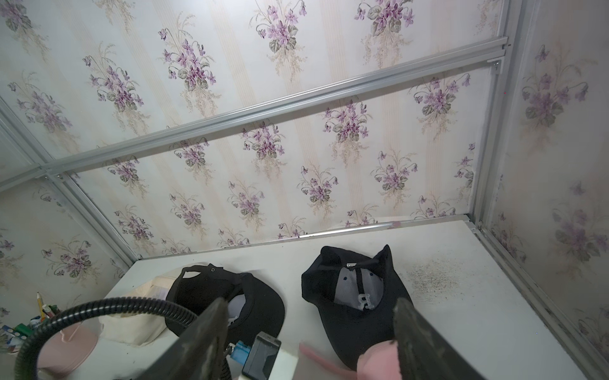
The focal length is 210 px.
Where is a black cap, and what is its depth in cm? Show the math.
Location: (358, 327)
Edges: (321, 319), (397, 274)
Size in pixels = √((397 - 321)² + (319 - 274)²) = 88 px
Physical size ≈ 17.3 cm
Distance = focal length · physical size / size in pixels = 210 · 17.3 / 88 = 41.3 cm
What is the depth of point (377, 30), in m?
0.45
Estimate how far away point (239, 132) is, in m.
0.58
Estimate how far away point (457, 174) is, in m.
0.58
